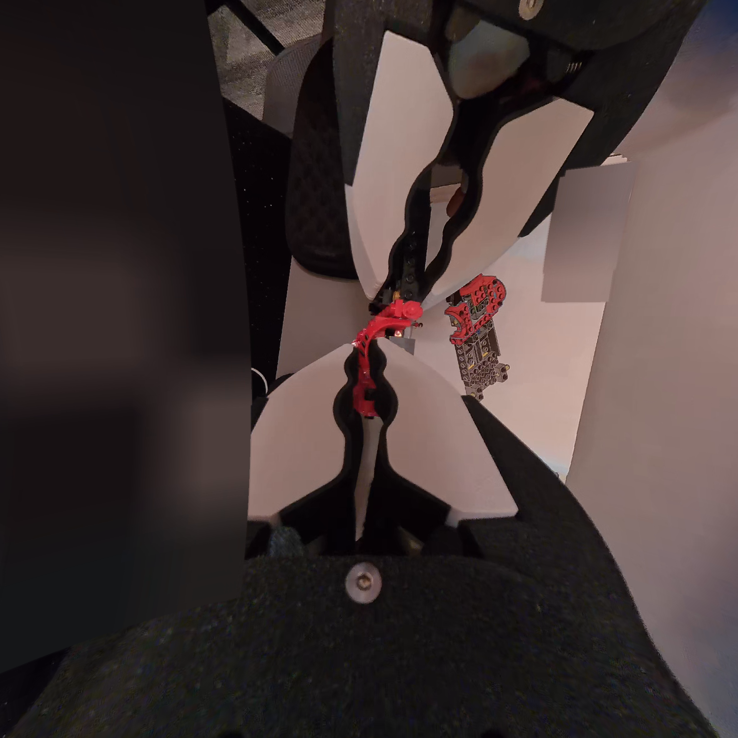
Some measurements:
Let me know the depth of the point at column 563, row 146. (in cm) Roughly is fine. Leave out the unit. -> 10
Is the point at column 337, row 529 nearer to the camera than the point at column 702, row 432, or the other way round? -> point at column 702, row 432
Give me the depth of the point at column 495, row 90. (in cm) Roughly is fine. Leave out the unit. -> 11
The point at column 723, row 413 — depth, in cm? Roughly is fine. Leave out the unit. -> 16
